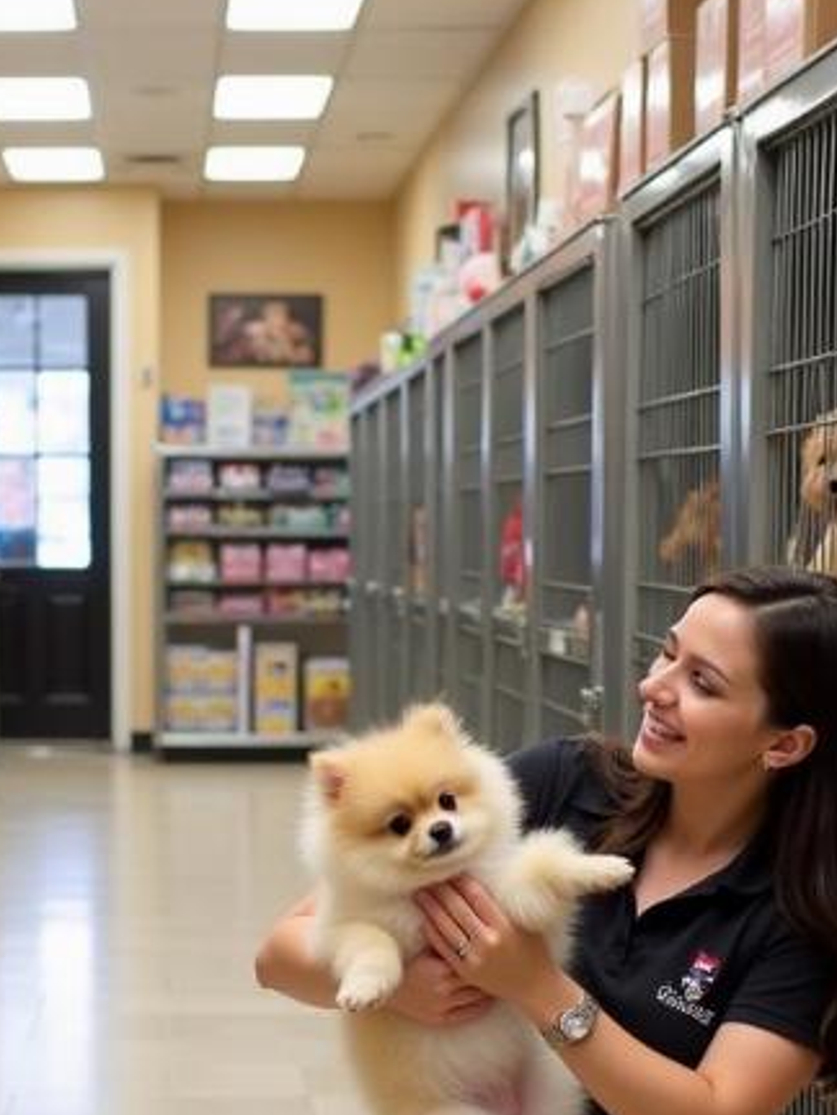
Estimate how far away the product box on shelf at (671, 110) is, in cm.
469.1
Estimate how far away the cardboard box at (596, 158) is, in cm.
547.7
